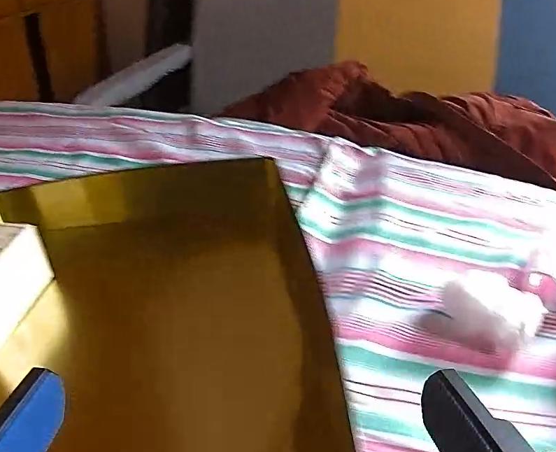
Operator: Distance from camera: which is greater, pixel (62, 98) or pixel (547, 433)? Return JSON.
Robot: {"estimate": "pixel (62, 98)"}
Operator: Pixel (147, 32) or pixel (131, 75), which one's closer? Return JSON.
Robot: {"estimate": "pixel (131, 75)"}
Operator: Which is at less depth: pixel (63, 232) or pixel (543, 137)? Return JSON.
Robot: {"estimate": "pixel (63, 232)"}
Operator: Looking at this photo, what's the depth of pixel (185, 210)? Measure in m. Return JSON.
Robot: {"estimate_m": 0.384}
